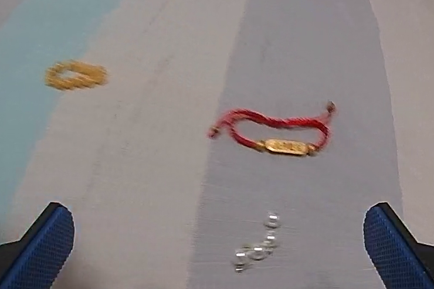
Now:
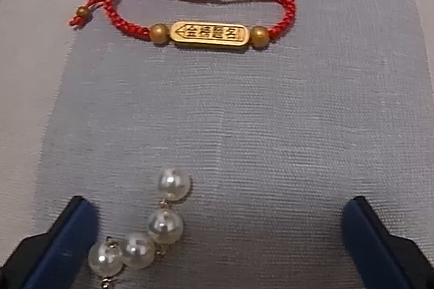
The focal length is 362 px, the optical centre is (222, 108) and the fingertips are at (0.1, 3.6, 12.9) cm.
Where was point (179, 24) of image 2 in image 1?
[270, 141]
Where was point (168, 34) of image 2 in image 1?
[265, 146]
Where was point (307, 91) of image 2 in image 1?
[334, 177]
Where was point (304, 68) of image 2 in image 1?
[334, 166]
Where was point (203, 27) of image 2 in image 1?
[283, 143]
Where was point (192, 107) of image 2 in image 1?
[279, 185]
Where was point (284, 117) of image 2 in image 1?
[324, 190]
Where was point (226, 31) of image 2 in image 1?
[295, 146]
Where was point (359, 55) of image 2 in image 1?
[362, 158]
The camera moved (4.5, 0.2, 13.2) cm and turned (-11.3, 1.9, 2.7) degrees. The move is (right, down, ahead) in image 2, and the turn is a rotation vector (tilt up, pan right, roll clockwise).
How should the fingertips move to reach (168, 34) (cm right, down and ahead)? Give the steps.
Match in image 1: (265, 146)
Lens distortion: small
With the camera's turn undone = (265, 146) rotated by (11.3, -1.9, -2.7) degrees = (253, 73)
Parallax in x = 253 - 168 = 85 px
Pixels from centre = 253 - 222 = 31 px
Depth = (focal length * move right - pixels from centre * move ahead) / parallax = (362 * 4.5 - 31 * 13.2) / 85 = (1629 - 409.2) / 85 = 1219.8 / 85 = 14.4 cm
Right of the camera = (x - centre x) * depth / focal length = (168 - 222) * 14.4 / 362 = -2.1 cm
Down from the camera = (y - centre y) * depth / focal length = (34 - 108) * 14.4 / 362 = -2.9 cm
From the fingertips = (right, down, depth) - fingertips = (-2.1, -2.9, 14.4) - (0.1, 3.6, 12.9) = (-2.2, -6.5, 1.5) cm
If I closed now, would that point be between the fingertips? no
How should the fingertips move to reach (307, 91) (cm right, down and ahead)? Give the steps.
Match in image 1: (334, 177)
Lens distortion: too large to triangulate
Estimated depth: about 12.8 cm
Right of the camera = (x - centre x) * depth / focal length = (307 - 222) * 12.8 / 362 = 3.0 cm
Down from the camera = (y - centre y) * depth / focal length = (91 - 108) * 12.8 / 362 = -0.6 cm
From the fingertips = (right, down, depth) - fingertips = (3.0, -0.6, 12.8) - (0.1, 3.6, 12.9) = (2.9, -4.2, -0.1) cm
If I closed now, would that point be between the fingertips? no
